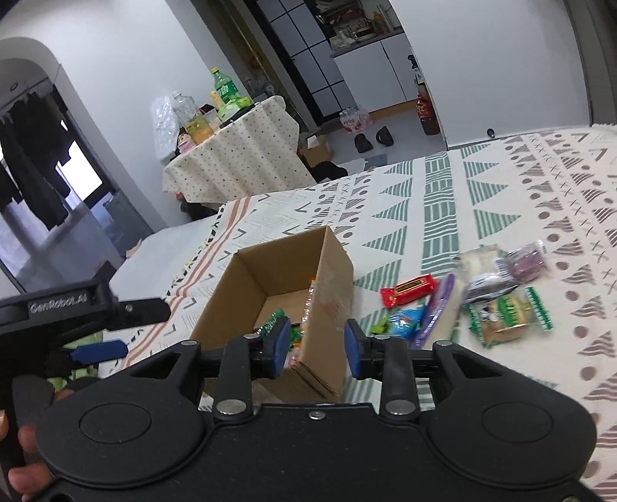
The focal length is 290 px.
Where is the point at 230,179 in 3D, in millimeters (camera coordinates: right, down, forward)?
(-307, -263, 969)

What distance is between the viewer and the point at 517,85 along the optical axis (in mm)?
1002

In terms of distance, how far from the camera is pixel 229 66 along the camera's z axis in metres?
1.650

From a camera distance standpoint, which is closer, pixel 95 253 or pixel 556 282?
pixel 556 282

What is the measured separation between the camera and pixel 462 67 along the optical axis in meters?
1.073

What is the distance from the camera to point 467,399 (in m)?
0.054

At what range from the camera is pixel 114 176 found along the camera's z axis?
60.93 inches

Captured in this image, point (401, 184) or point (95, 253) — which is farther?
point (95, 253)

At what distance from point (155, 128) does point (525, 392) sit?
2.139 metres

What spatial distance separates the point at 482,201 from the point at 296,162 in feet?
2.587

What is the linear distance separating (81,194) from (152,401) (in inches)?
127.62

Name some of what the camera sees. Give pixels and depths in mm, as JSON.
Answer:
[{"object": "green-edged biscuit pack", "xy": [507, 315], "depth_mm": 231}, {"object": "purple packet", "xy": [438, 311], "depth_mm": 259}, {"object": "blue packet", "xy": [404, 321], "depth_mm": 291}, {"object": "red bar", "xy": [409, 289], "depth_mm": 332}, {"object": "open cardboard box", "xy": [332, 267], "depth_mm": 329}]

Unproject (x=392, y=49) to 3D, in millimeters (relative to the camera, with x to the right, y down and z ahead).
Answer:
(682, -1828, 2037)

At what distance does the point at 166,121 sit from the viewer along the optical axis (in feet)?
5.323

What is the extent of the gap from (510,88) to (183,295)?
5.471 ft

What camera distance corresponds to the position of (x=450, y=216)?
42.0cm

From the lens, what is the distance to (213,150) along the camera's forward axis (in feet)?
2.997

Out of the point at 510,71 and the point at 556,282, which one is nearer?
the point at 556,282
